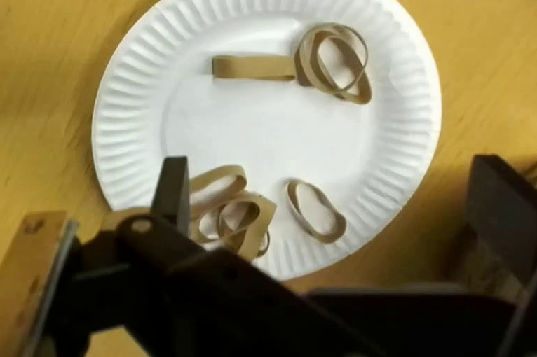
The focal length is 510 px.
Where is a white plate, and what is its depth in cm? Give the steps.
Pixel: (278, 129)
Edge pixels: (121, 43), (425, 171)
Size in pixels = √((425 − 121)² + (171 − 43)²) = 330 px
Physical size ≈ 22.0 cm
Distance from the camera = focal length × physical size ÷ size in pixels = 510 × 22.0 ÷ 330 = 34.0 cm
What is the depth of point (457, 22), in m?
0.326
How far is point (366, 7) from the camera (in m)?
0.308
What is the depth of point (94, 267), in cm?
10.9
